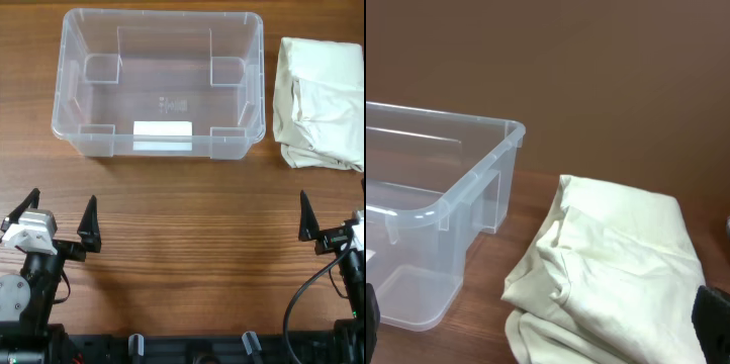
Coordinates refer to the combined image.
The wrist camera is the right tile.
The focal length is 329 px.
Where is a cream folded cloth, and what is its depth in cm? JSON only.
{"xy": [613, 267], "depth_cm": 29.5}
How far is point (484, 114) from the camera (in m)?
0.610
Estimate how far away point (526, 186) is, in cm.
58.9
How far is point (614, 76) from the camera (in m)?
0.539
